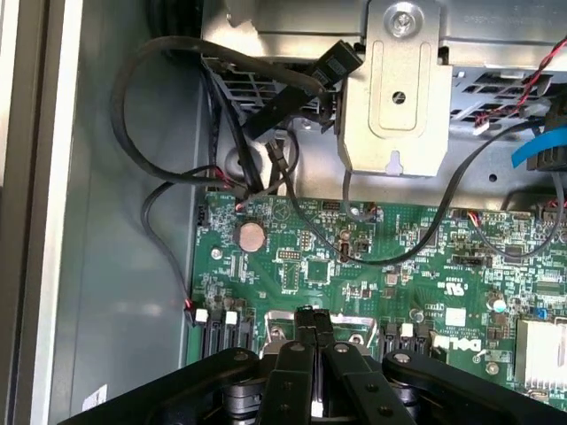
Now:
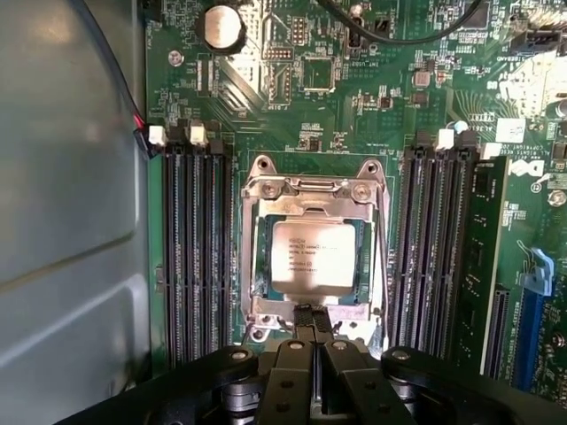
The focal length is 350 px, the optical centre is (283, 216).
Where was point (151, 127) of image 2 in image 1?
[198, 310]
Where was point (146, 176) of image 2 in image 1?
[188, 337]
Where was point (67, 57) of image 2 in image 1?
[155, 288]
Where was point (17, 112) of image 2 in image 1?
[131, 343]
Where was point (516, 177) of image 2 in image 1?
[462, 351]
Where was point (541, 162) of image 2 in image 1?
[479, 341]
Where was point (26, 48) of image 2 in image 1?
[139, 300]
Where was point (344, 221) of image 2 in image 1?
hidden
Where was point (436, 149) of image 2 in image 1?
[401, 335]
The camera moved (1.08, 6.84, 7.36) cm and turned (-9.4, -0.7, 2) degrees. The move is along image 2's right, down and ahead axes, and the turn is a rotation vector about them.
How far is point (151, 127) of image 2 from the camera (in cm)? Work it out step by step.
Same point in image 1: (198, 310)
Lens distortion: small
Without the rotation = (198, 310) rotated by (9.4, 0.7, -2) degrees = (207, 253)
Shift in y = 253 − 127 = 126 px
Pixels from centre = 253 − 216 = 37 px
Depth = (focal length × move down − pixels from centre × move ahead) / shift = (350 × 6.84 − 37 × 7.36) / 126 = (2394 − 272.32) / 126 = 2121.68 / 126 = 16.8 cm
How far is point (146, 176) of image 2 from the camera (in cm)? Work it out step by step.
Same point in image 1: (188, 337)
Lens distortion: small
Without the rotation = (188, 337) rotated by (9.4, 0.7, -2) degrees = (200, 278)
Shift in y = 278 − 176 = 102 px
Pixels from centre = 278 − 216 = 62 px
Depth = (focal length × move down − pixels from centre × move ahead) / shift = (350 × 6.84 − 62 × 7.36) / 102 = (2394 − 456.32) / 102 = 1937.68 / 102 = 19.0 cm
